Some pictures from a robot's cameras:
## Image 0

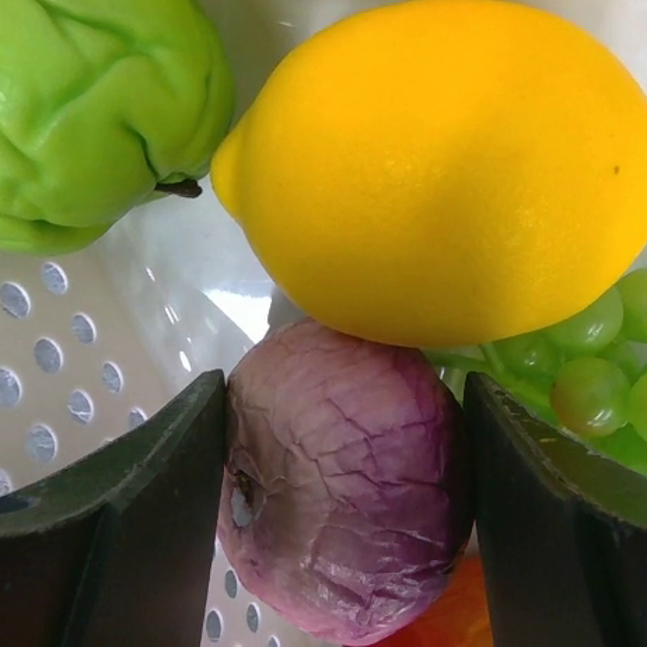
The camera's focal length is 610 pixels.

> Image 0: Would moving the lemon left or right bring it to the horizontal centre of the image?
Left.
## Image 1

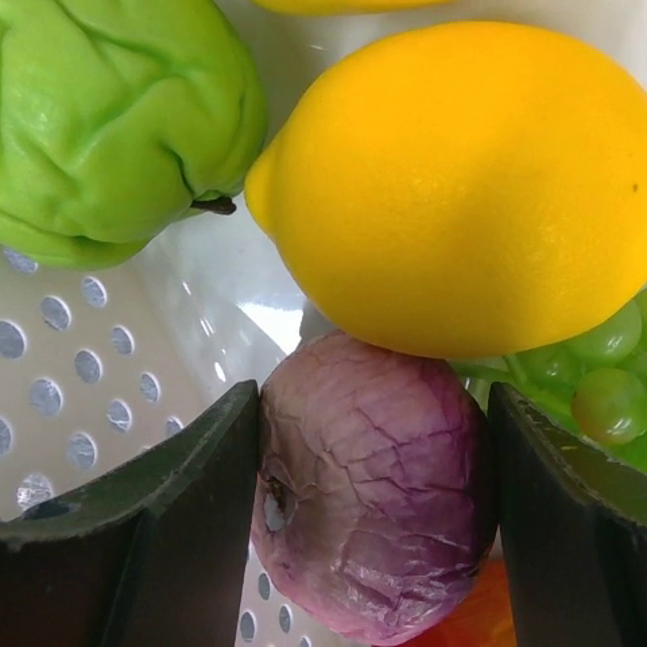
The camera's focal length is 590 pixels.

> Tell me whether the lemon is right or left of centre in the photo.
Right.
